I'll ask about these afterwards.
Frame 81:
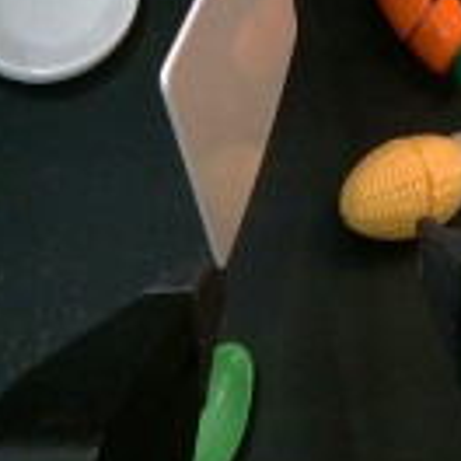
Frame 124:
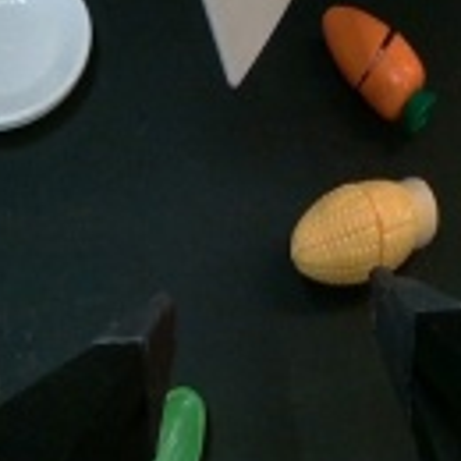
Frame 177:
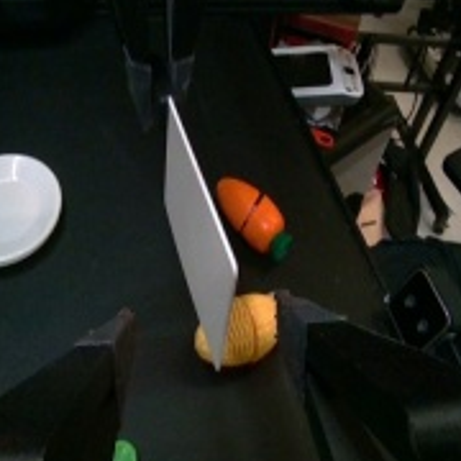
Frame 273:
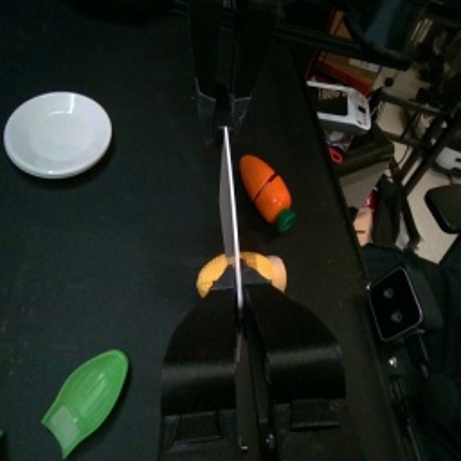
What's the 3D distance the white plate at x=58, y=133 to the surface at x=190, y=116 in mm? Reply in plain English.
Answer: Looks like 156 millimeters.
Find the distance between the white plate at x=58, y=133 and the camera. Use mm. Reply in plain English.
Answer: It's about 307 millimeters away.
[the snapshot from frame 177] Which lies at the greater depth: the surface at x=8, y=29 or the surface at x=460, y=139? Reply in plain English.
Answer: My answer is the surface at x=460, y=139.
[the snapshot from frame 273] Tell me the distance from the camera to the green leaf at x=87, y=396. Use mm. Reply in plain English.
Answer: The camera is 194 millimeters from the green leaf at x=87, y=396.
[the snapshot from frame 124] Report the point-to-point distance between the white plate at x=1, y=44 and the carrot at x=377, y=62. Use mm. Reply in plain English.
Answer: They're about 229 millimeters apart.
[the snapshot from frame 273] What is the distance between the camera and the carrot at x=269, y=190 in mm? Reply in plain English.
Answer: Looks like 302 millimeters.
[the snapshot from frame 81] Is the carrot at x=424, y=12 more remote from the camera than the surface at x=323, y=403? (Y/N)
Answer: Y
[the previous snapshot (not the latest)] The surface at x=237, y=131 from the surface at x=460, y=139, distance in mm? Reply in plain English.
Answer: Around 2142 millimeters.
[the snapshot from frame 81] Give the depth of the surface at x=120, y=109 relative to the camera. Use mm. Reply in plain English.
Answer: It's roughly 322 millimeters from the lens.
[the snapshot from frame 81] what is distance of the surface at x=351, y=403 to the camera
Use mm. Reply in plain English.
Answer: Depth: 262 millimeters.
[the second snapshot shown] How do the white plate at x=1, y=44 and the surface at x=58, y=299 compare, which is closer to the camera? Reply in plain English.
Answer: The surface at x=58, y=299.
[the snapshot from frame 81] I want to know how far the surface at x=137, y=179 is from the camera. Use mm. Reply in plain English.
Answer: Its depth is about 306 millimeters.
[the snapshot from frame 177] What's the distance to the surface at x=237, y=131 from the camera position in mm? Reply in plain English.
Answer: Maybe 478 millimeters.
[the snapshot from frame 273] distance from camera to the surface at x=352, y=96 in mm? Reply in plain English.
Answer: That's 762 millimeters.
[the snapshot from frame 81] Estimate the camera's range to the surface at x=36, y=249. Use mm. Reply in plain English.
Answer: The surface at x=36, y=249 sits about 293 millimeters away.
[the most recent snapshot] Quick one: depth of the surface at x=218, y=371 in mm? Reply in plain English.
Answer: It's about 71 millimeters away.
